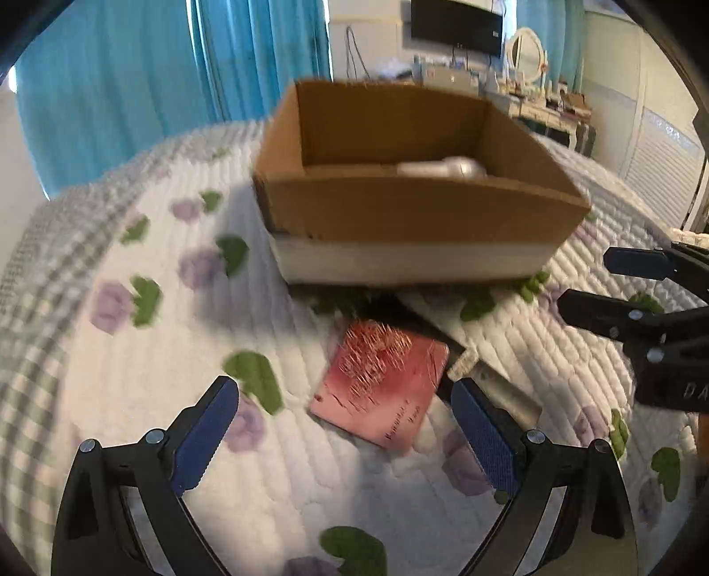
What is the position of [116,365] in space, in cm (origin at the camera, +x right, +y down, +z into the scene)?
(-12.7, 3.5, 10.9)

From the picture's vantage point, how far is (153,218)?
0.679 ft

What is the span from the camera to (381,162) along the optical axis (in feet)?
0.90

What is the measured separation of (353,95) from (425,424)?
27.9 cm

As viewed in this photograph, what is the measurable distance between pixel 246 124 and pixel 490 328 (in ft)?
1.58

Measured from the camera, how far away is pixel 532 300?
19.0 cm

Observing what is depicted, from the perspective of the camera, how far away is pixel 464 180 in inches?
4.03

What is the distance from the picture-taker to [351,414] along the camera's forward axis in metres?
0.14

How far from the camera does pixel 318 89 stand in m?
0.20

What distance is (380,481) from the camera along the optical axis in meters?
0.12

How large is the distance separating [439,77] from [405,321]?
68.91 inches

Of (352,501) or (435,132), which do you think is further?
(435,132)

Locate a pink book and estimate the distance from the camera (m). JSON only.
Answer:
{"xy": [383, 386], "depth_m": 0.146}

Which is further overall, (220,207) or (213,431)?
(220,207)

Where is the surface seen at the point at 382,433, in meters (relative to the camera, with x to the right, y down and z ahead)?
(0.021, 0.070, 0.134)

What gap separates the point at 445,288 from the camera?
0.19m

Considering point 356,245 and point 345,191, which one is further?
point 356,245

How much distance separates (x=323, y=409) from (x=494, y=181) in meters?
0.15
